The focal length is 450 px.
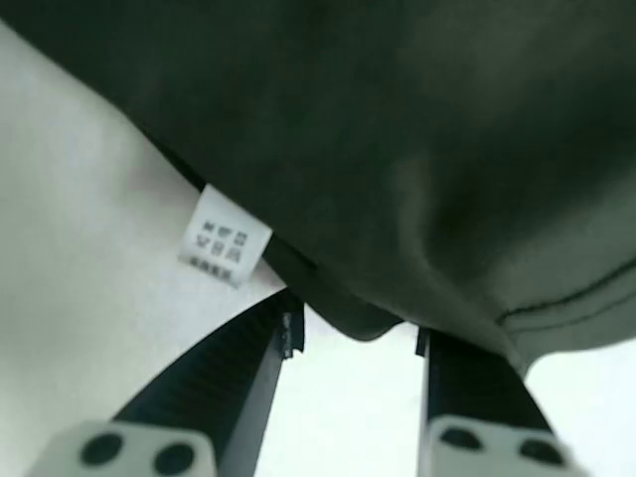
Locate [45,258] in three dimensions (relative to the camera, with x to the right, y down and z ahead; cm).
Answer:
(-7.8, 0.6, 12.5)

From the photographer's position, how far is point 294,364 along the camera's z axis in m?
0.138

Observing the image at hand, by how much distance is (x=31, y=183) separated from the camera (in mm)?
117

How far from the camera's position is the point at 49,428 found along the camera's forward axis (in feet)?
0.473

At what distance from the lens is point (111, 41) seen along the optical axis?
0.107 m

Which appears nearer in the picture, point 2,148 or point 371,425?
point 2,148

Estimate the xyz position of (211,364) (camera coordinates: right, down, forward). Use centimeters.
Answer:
(-2.5, 2.7, 9.7)

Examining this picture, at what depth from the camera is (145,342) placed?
13.4cm

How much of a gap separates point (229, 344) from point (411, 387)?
0.065m

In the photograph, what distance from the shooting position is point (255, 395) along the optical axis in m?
0.094

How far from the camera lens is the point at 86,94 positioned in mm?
111

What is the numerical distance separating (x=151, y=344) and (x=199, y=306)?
0.020 metres

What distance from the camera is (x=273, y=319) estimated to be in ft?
0.381

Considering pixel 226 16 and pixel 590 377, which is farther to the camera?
pixel 590 377

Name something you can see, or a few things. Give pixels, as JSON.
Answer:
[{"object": "black shirt", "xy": [397, 119]}]

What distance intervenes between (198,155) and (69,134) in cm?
3.2

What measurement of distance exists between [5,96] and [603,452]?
20.7 centimetres

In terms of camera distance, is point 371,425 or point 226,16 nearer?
point 226,16
